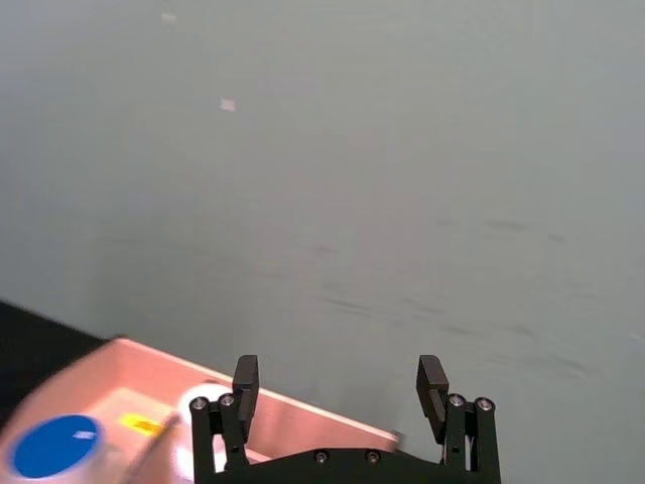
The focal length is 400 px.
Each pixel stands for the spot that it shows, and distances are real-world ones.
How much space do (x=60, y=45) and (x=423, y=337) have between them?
1.868 ft

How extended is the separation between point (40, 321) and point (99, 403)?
13.62 inches

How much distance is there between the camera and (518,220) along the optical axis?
14.68 inches

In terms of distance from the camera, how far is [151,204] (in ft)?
1.68

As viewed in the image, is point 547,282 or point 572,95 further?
point 547,282

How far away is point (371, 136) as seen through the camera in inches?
15.72

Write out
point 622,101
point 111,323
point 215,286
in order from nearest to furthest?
1. point 622,101
2. point 215,286
3. point 111,323

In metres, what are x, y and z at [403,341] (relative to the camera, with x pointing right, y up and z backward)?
(0.094, -0.111, -0.444)

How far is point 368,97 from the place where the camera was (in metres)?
0.39

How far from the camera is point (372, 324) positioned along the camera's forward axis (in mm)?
452

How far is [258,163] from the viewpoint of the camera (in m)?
0.45

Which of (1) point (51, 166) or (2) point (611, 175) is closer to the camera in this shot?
(2) point (611, 175)

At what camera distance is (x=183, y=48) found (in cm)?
44.4

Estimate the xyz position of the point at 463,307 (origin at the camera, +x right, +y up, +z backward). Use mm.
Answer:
(149, -67, -412)

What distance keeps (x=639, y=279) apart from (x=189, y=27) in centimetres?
51.5

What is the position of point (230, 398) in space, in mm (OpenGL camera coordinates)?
(-32, -55, -140)

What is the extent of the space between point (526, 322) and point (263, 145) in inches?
13.05

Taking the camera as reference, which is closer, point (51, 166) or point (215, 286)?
point (215, 286)

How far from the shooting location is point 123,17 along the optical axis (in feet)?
1.51

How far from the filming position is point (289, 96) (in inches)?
16.40

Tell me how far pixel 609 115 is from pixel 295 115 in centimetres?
28.4

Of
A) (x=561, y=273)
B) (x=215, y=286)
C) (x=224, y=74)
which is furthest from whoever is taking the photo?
(x=215, y=286)

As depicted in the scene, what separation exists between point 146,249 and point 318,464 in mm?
493
